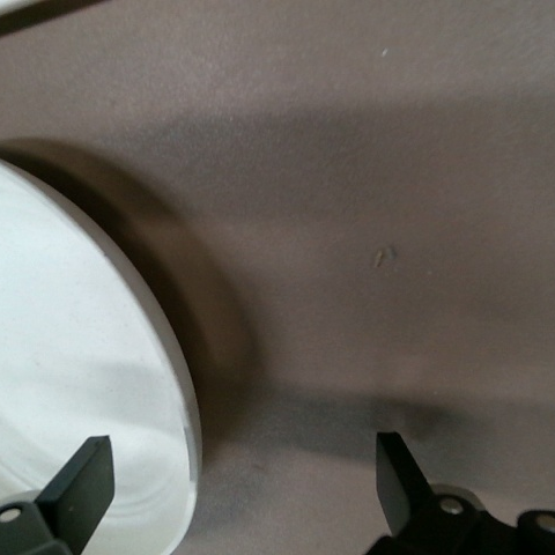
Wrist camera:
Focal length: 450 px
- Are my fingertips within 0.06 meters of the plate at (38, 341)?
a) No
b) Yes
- a
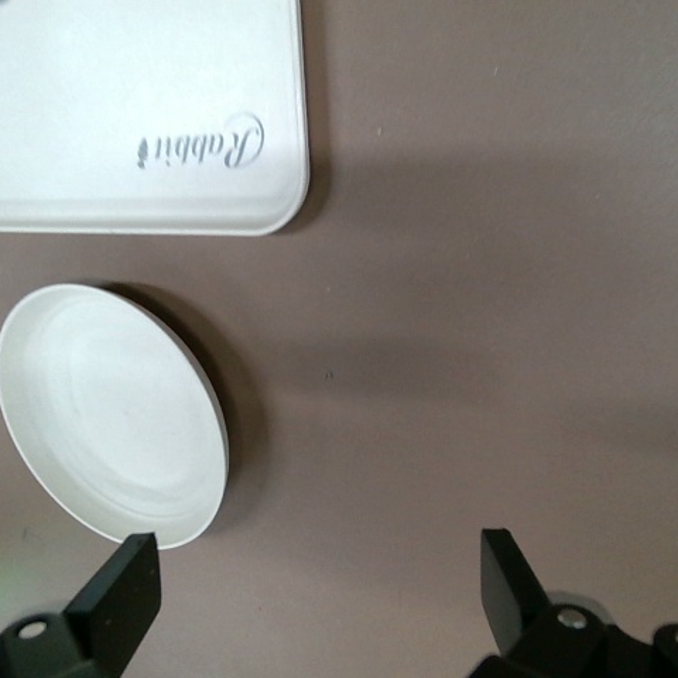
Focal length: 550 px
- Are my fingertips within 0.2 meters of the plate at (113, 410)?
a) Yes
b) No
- b
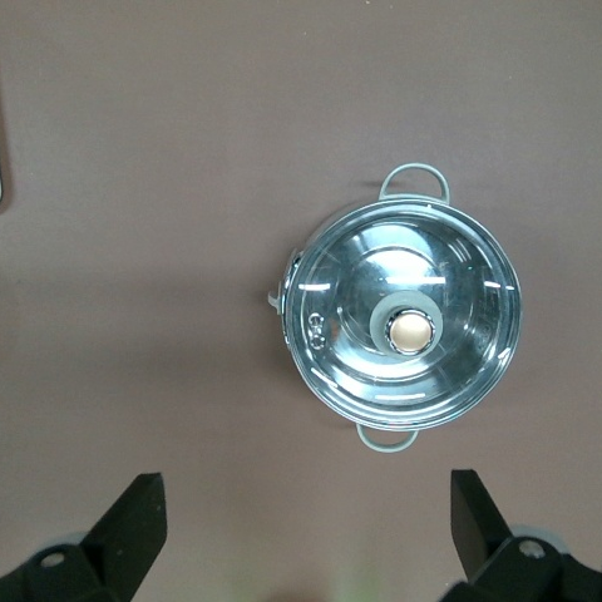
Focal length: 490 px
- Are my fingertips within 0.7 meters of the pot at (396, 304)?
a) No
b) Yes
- b
